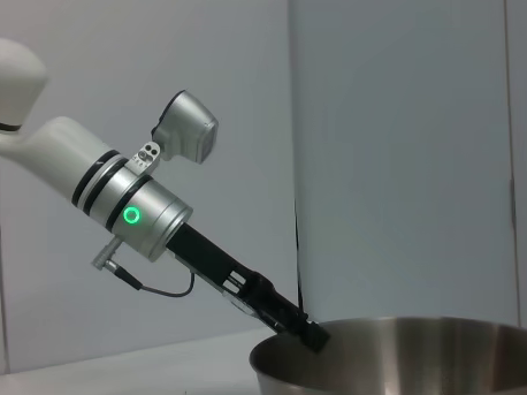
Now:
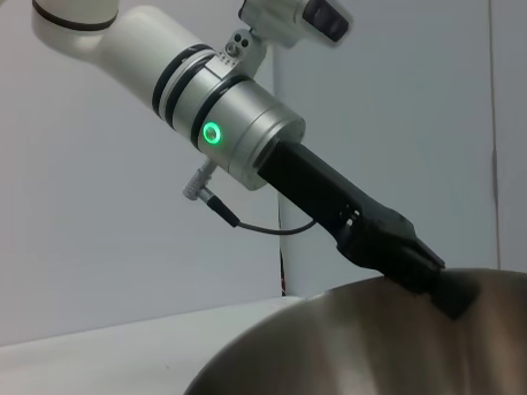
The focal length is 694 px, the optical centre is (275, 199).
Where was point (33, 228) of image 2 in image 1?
[56, 254]
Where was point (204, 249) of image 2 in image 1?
hidden
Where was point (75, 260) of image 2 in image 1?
[96, 286]
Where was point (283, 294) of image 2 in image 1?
hidden
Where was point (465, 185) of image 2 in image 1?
[483, 213]
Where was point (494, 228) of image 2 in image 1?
[512, 256]
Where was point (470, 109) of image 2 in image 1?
[487, 138]
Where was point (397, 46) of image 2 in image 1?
[414, 75]
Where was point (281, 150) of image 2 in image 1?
moved
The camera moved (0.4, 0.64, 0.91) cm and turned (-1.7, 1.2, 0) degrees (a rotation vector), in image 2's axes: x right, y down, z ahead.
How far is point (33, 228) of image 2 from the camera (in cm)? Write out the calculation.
Match in image 1: (56, 254)
Lens distortion: small
Corrected for the turn = (56, 254) rotated by (1.7, -1.2, 0) degrees = (40, 234)
Shift in x = 40 - 33 = 7 px, too small to triangulate
Depth ≈ 84.7 cm
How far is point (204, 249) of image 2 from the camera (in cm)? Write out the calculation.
Match in image 1: hidden, so can't triangulate
Depth ≈ 97.0 cm
